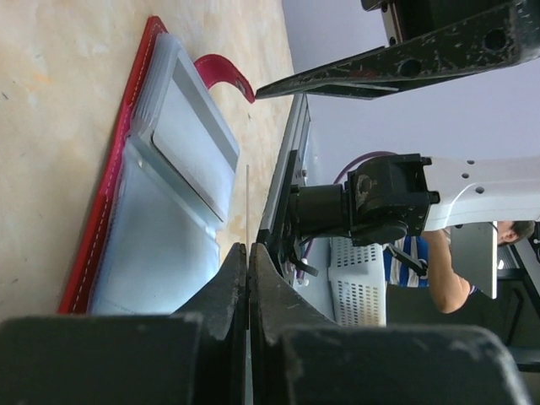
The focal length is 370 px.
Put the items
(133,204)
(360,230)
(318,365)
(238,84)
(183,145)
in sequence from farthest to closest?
(360,230), (238,84), (183,145), (133,204), (318,365)

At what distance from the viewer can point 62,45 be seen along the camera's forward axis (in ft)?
0.39

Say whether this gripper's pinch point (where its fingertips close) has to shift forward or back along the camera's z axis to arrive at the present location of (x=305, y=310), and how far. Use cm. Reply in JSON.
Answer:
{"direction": "back", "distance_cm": 6.7}

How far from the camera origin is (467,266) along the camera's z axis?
108.3cm

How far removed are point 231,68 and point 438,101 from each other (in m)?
0.55

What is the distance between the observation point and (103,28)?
0.14 metres

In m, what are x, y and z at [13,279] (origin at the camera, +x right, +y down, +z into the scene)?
(-0.071, 0.021, 0.096)

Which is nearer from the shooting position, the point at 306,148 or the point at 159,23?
the point at 159,23

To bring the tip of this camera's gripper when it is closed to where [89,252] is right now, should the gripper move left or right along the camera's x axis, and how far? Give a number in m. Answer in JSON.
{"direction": "left", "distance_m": 0.053}

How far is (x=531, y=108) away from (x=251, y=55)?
0.54 metres

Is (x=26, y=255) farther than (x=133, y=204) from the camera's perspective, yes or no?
No

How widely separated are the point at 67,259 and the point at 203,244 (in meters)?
0.09

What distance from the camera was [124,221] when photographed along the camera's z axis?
13.3cm

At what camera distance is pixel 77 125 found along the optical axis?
123mm

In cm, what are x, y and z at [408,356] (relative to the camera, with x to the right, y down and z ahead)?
(1.2, 1.3, 3.2)

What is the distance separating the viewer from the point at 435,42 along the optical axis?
0.15 meters

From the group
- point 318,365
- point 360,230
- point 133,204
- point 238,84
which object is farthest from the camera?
point 360,230

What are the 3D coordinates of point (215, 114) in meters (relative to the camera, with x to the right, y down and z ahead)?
(-0.032, -0.051, 0.210)

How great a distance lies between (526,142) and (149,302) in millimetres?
747

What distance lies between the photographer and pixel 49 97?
112mm

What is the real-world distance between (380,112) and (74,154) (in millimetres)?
638

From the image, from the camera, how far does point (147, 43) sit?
6.51 inches

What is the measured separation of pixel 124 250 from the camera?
0.432 ft

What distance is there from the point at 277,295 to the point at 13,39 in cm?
10.4

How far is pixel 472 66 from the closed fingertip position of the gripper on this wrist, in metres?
0.12

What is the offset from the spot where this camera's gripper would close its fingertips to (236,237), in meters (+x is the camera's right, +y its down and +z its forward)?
(-0.016, 0.007, 0.126)

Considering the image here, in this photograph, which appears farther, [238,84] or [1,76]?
[238,84]
